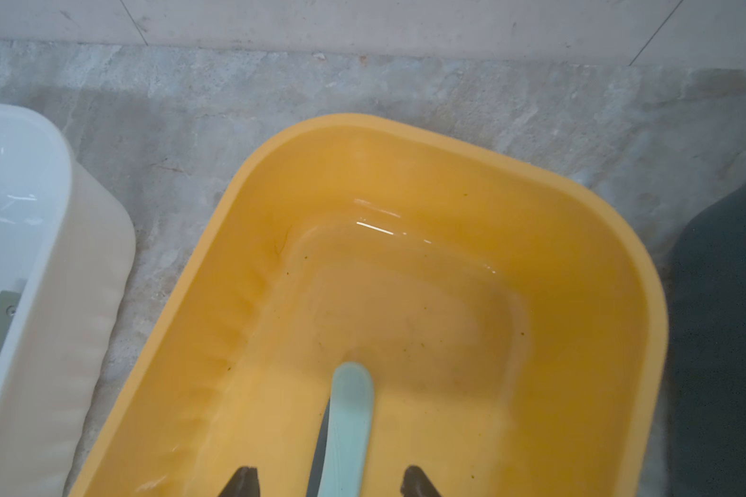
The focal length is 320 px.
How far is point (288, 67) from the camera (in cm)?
22.8
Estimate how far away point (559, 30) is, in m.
0.19
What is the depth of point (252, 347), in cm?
17.8
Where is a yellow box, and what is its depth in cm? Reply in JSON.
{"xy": [390, 248], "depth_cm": 18.3}
